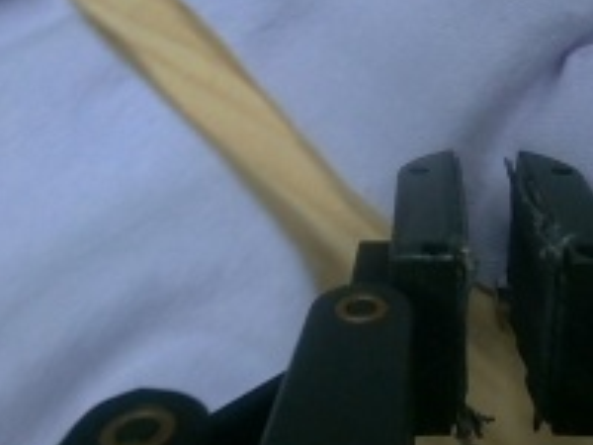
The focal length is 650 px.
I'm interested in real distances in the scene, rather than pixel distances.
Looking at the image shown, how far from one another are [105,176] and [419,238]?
0.240 feet

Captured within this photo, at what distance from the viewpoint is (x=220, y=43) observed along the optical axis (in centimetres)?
13.2

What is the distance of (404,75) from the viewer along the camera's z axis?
0.346 ft

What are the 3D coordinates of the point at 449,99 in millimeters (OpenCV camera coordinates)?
(25, -20, 101)

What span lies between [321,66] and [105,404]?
0.066m

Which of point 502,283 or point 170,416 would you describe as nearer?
point 170,416

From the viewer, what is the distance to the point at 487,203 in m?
0.096

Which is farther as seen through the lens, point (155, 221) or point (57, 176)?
point (57, 176)

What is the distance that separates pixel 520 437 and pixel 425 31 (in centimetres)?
7.0

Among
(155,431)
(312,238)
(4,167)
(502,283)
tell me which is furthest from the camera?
(4,167)

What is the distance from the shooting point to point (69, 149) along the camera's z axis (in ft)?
0.438

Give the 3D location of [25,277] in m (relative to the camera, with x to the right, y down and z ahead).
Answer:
(-0.041, 0.008, 0.109)

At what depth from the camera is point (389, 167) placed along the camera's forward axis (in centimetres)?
10.1

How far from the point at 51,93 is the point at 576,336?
0.111m

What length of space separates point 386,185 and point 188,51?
57 mm

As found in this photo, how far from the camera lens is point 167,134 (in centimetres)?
13.0

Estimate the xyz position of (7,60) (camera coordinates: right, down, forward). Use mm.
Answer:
(-57, -33, 141)

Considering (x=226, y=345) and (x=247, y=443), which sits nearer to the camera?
(x=247, y=443)

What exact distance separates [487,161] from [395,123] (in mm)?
16

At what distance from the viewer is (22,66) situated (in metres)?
0.140

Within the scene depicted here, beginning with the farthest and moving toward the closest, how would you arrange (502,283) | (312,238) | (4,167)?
(4,167)
(312,238)
(502,283)

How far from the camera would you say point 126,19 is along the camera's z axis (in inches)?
5.51

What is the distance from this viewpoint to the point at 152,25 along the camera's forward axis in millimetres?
138
